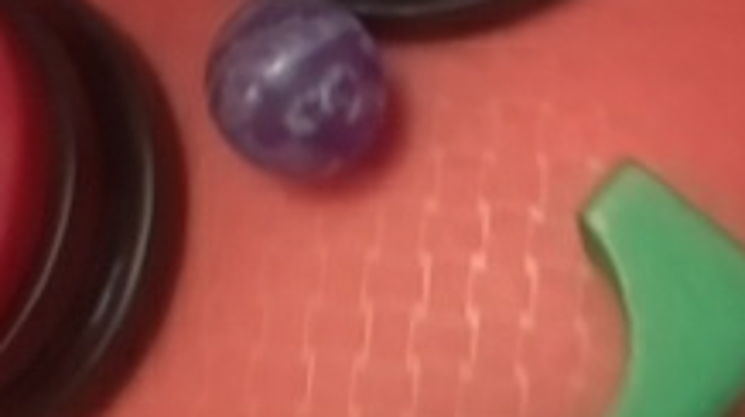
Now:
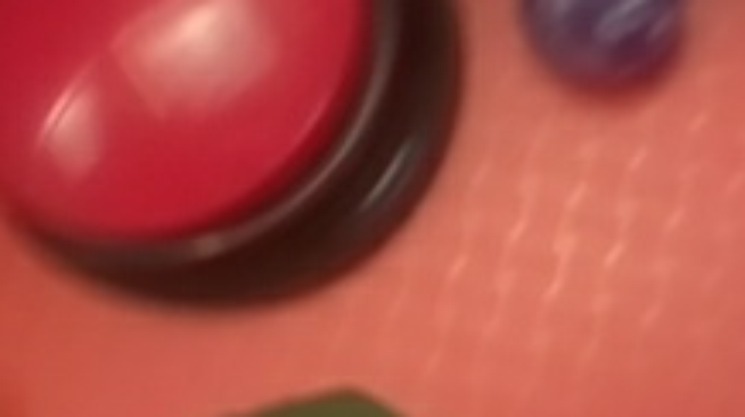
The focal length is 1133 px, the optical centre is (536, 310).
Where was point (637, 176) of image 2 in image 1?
[376, 271]
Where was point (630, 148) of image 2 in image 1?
[365, 244]
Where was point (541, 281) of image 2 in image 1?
[291, 400]
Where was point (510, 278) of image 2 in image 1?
[259, 401]
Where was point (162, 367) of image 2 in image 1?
out of view
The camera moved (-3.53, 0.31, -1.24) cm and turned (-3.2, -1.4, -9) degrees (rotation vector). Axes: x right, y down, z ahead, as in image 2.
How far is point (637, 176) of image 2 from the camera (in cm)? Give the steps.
Match in image 1: (376, 271)
Lens distortion: small
With the camera's turn undone = (376, 271) rotated by (3.2, 1.4, 9) degrees = (416, 185)
Parallax in x = 416 − 637 = -221 px
Pixels from centre = 416 − 536 = -120 px
Depth = (focal length × move right − pixels from centre × move ahead) / parallax = (1133 × (-3.53) − (-120) × (-1.24)) / (-221) = (-3999.49 − 148.8) / (-221) = -4148.29 / (-221) = 18.8 cm
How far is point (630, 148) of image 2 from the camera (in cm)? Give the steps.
Match in image 1: (365, 244)
Lens distortion: small
With the camera's turn undone = (365, 244) rotated by (3.2, 1.4, 9) degrees = (410, 157)
Parallax in x = 410 − 630 = -220 px
Pixels from centre = 410 − 536 = -126 px
Depth = (focal length × move right − pixels from centre × move ahead) / parallax = (1133 × (-3.53) − (-126) × (-1.24)) / (-220) = (-3999.49 − 156.24) / (-220) = -4155.73 / (-220) = 18.9 cm
